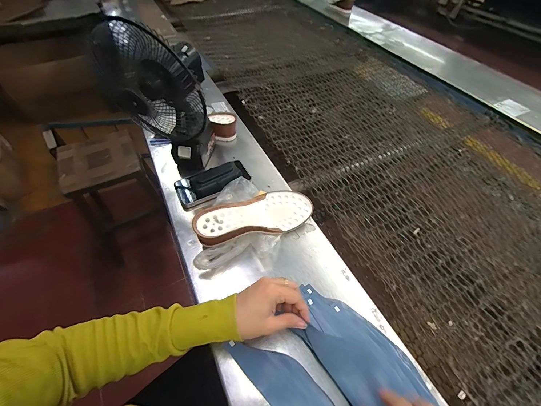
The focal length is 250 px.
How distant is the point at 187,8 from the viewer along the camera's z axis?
1.459 meters

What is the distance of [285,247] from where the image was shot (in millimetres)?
485

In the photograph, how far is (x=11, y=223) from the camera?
1433mm

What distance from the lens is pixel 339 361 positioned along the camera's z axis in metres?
0.329

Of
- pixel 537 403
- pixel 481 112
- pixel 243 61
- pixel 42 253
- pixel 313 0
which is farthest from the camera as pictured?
pixel 313 0

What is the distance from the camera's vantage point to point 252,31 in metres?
1.217

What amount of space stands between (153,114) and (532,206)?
877 mm

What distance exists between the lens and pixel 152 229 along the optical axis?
1.317 meters

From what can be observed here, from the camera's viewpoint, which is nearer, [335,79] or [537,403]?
[537,403]

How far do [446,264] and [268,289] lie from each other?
1.326 ft

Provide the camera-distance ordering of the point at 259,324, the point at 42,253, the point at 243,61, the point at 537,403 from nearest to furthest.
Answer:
the point at 259,324, the point at 537,403, the point at 243,61, the point at 42,253

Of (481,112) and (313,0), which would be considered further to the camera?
(313,0)

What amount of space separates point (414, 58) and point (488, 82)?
291mm

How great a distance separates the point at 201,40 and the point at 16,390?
4.269 ft

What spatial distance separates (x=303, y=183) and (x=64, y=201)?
5.130 ft

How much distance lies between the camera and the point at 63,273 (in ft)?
4.401

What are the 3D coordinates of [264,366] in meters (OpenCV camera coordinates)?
(-0.008, 0.230, 0.358)

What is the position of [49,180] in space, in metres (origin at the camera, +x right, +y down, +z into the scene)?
(-1.362, -0.136, 1.562)

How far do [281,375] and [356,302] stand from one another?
6.39 inches

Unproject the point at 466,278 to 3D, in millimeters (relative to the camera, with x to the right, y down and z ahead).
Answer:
(382, 148, 494)

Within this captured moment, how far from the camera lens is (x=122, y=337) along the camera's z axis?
0.304m

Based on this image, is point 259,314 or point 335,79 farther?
point 335,79

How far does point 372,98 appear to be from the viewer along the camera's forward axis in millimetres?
881
